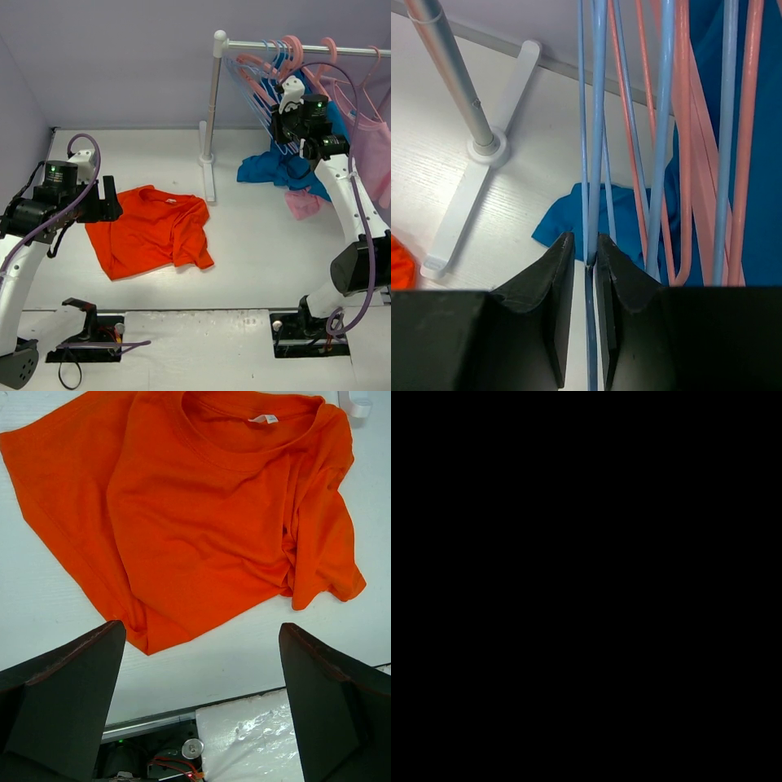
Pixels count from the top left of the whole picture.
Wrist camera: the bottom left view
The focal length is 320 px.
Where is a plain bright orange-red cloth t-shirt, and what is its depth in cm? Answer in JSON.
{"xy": [215, 529], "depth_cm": 36.9}
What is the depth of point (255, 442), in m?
0.366
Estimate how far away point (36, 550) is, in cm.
35.6
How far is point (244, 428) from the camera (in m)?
0.362
